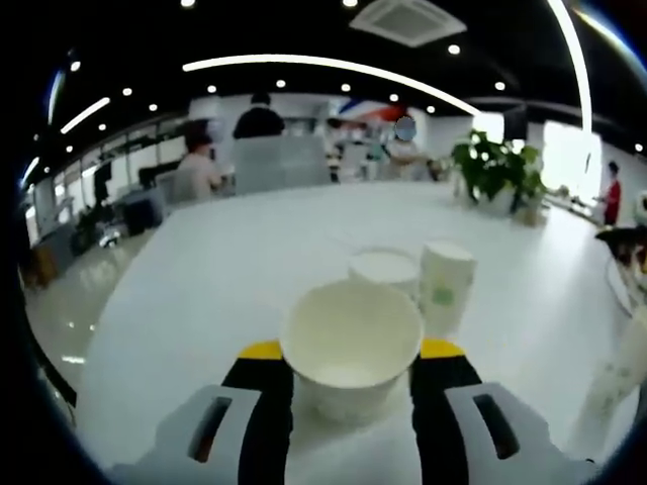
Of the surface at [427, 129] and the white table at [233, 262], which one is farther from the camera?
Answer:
The surface at [427, 129] is farther.
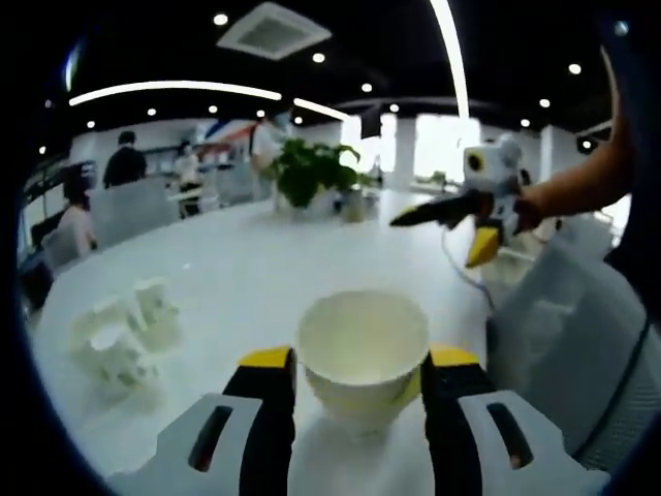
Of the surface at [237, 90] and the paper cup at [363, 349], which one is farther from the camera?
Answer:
The surface at [237, 90] is farther.
